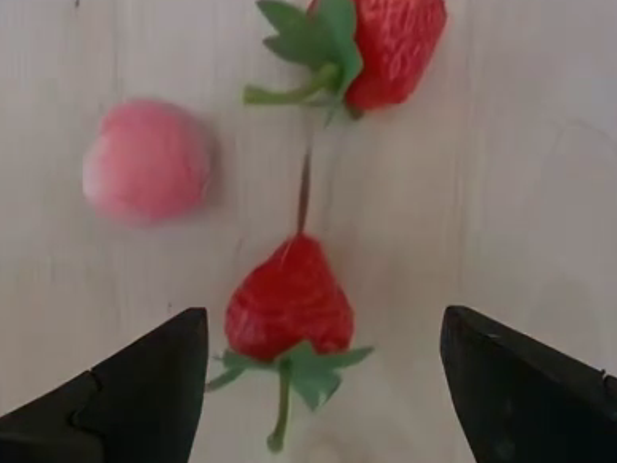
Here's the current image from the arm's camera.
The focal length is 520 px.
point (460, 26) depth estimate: 5.2 inches
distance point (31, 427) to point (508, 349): 2.7 inches
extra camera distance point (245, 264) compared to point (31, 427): 3.1 inches
